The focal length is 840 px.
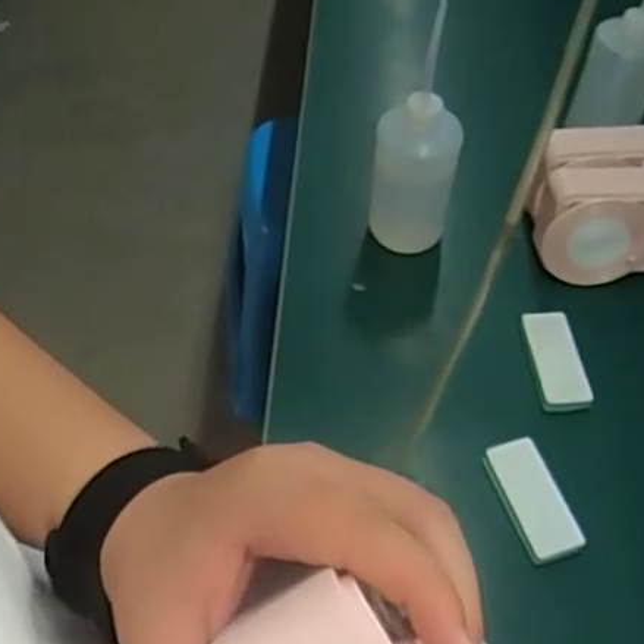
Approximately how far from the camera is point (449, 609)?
23.4 cm

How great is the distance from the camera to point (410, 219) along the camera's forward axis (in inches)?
30.86

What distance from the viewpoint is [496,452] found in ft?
2.262

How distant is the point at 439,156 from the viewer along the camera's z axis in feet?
2.326

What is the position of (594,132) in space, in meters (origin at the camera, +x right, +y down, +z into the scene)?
(0.259, -0.180, 0.773)

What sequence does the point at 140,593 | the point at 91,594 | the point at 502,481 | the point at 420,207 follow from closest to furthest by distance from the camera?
the point at 140,593, the point at 91,594, the point at 502,481, the point at 420,207

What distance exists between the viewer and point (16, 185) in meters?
2.021

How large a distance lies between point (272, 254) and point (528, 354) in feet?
1.760

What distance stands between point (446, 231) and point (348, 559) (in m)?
0.579

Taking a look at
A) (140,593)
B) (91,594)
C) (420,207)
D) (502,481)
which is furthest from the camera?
(420,207)

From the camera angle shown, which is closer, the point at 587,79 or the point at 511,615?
the point at 511,615

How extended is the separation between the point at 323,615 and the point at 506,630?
1.689ft

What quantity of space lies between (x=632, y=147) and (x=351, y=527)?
0.623m

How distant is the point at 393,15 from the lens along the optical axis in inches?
43.75

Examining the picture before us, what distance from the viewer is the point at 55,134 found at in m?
2.017

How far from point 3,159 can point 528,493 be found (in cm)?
170.7

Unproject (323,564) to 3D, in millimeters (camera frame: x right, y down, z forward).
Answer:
(1, 67, 248)

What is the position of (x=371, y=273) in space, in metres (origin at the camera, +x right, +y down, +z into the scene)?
(0.050, -0.051, 0.837)

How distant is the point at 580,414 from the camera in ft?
2.395

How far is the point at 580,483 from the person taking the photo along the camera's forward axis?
716mm

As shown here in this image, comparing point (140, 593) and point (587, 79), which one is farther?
point (587, 79)

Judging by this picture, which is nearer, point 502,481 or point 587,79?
point 502,481

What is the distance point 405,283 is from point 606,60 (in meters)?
0.294
